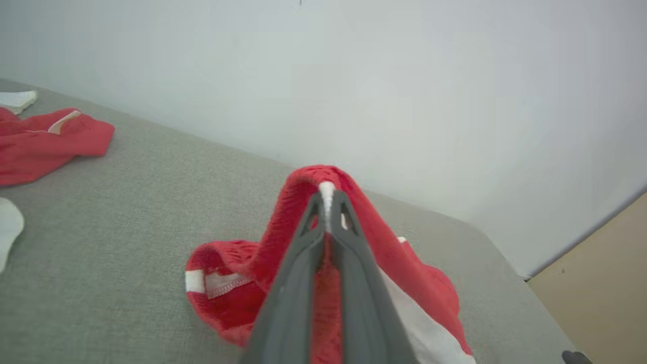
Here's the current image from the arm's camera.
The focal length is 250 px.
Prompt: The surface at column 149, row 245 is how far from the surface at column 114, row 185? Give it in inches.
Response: around 3.4 in

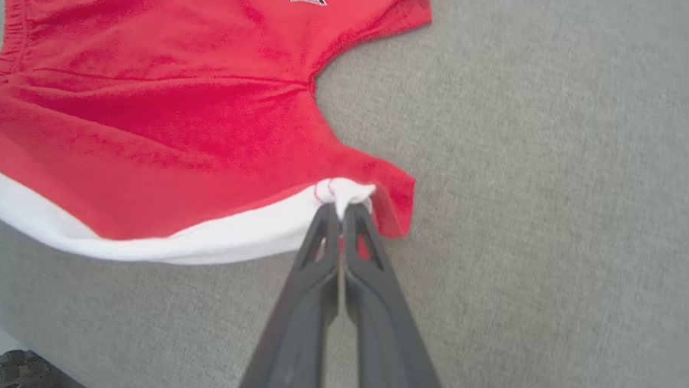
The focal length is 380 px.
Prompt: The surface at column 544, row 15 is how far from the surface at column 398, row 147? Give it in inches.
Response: around 5.6 in

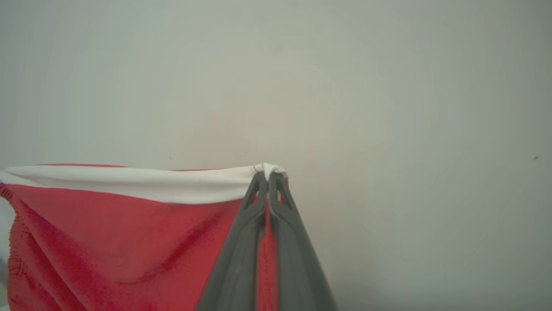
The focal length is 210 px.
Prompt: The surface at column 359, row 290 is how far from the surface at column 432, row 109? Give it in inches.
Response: around 14.0 in

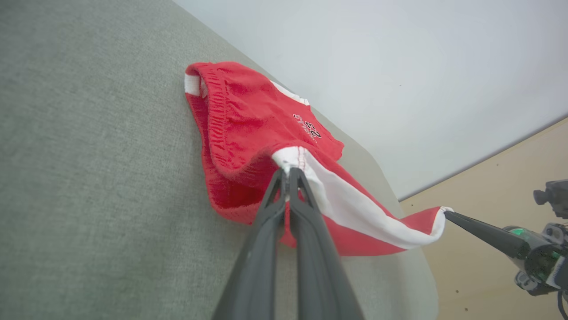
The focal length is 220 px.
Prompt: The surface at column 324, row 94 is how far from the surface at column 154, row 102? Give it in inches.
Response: around 23.9 in

